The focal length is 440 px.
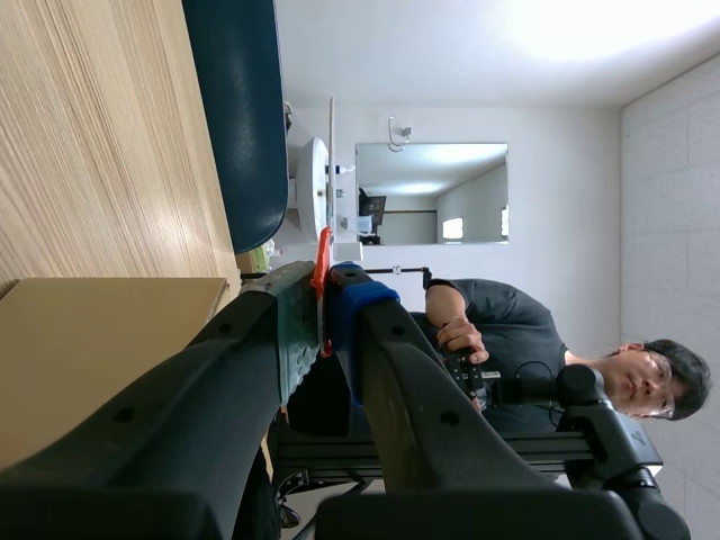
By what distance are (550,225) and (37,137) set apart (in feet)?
9.191

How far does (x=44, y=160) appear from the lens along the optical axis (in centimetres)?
23.3

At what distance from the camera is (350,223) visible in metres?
2.671

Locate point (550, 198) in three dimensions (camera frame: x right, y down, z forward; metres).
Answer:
(1.129, -0.423, 2.693)

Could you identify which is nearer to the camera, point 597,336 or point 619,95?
point 619,95

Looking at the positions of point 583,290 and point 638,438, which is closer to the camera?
point 638,438

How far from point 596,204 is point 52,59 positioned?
2921mm

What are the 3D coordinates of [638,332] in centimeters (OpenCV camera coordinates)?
(156.9, 37.5, 251.6)

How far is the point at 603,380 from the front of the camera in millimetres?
998

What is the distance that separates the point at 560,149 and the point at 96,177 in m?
2.836

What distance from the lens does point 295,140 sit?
270.6cm

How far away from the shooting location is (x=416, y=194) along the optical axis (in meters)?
2.890

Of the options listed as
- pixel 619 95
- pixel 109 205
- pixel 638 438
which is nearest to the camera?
pixel 109 205

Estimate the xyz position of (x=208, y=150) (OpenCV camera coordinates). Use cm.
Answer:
(-17.9, -13.3, 49.8)

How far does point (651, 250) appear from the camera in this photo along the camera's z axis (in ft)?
7.851

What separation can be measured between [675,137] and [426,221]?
1.421 metres

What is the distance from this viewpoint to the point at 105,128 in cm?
28.9

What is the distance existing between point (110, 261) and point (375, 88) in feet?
7.811

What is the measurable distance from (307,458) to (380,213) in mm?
2132

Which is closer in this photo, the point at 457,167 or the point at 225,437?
the point at 225,437

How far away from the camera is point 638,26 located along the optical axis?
69.30 inches

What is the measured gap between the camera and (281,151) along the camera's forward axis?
0.603 metres

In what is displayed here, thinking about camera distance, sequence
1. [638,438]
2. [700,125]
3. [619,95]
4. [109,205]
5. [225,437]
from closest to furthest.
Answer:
[225,437] → [109,205] → [638,438] → [700,125] → [619,95]
